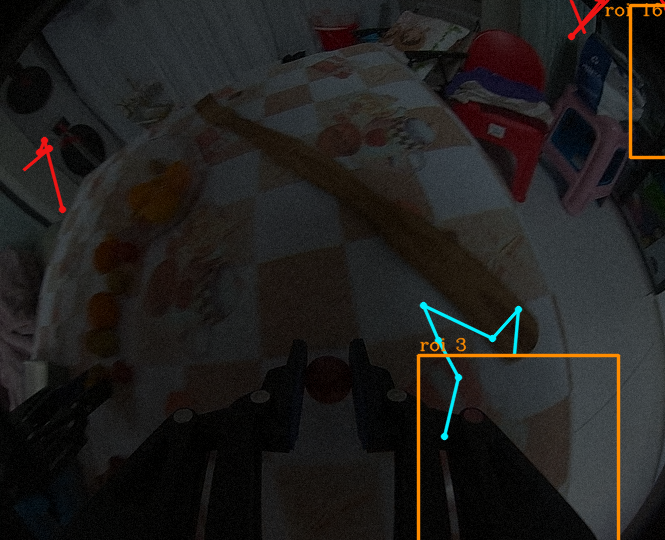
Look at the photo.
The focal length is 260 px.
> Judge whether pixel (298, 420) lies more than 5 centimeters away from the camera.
Yes
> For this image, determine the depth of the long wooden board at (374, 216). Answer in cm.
15 centimeters
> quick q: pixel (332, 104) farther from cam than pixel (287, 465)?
Yes
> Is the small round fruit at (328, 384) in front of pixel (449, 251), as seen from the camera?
Yes
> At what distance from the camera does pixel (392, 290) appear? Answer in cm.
15 centimeters
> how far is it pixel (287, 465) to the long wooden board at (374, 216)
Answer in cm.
16 centimeters
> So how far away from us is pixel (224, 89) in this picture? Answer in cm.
33 centimeters
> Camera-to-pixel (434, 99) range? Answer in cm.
20 centimeters
